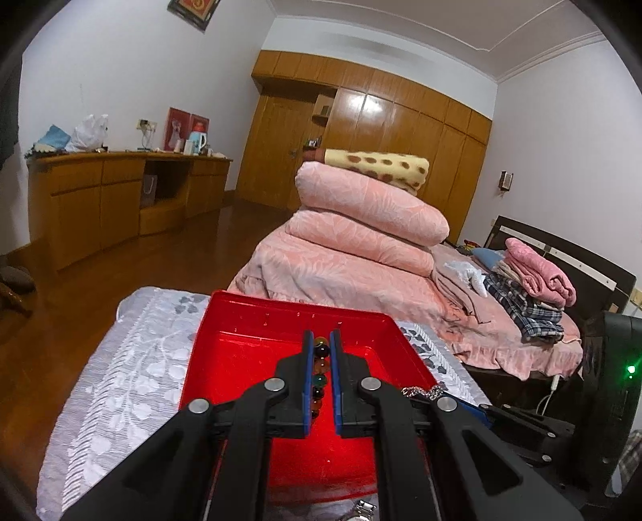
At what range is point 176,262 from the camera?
1.37m

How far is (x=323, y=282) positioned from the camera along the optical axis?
76.8 centimetres

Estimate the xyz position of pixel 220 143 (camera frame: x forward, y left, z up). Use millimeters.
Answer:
(2791, 1348, 1742)

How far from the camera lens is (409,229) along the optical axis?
35.53 inches

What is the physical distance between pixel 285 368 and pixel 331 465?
0.558ft

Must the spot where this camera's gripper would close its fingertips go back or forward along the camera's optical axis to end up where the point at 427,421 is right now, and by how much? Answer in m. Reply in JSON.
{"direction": "back", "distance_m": 0.067}

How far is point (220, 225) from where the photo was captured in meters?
2.21

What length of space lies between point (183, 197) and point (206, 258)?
0.79 meters

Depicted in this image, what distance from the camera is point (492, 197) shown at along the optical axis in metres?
2.47

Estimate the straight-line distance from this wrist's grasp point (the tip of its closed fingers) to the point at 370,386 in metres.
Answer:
0.06

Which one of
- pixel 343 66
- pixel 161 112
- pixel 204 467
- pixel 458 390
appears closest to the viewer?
pixel 204 467

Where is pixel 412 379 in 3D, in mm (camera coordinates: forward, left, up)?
(270, -112, -131)

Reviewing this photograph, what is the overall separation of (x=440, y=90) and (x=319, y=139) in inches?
77.64

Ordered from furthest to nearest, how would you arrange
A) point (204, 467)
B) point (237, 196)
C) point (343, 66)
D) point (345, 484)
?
point (237, 196) → point (343, 66) → point (345, 484) → point (204, 467)

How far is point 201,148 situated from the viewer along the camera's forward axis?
1.88 m

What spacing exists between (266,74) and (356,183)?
10.436ft

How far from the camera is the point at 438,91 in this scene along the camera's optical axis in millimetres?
2484

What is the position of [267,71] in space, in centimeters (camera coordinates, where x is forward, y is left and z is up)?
(259.3, 76.4, 289.1)

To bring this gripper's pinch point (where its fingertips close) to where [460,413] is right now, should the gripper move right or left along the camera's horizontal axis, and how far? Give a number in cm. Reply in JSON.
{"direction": "right", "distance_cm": 4.3}

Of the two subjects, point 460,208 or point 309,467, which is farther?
point 460,208

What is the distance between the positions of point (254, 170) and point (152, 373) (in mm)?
3931

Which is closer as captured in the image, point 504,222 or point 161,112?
point 161,112

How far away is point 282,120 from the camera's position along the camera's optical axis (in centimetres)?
329.6

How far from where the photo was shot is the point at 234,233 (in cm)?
214.9

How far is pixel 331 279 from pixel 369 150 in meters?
2.78

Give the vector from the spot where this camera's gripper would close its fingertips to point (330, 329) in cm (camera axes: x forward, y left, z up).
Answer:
(20.9, -1.3, -4.4)

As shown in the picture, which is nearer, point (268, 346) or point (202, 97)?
point (268, 346)
